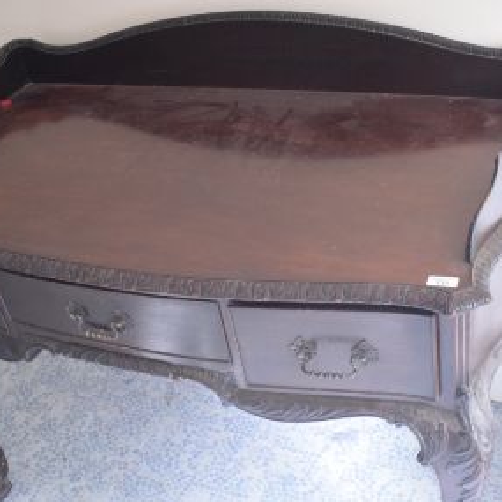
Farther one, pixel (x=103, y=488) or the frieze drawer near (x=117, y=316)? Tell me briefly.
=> Pixel (x=103, y=488), by depth.
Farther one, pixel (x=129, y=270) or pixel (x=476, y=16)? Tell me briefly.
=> Pixel (x=476, y=16), by depth.
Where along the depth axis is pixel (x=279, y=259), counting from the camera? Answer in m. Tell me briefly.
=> Close to 1.78 m.
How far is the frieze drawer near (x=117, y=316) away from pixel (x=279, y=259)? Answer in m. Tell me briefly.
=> Straight line: 0.31 m.
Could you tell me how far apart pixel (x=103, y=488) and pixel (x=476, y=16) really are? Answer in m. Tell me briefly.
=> The distance is about 1.24 m.
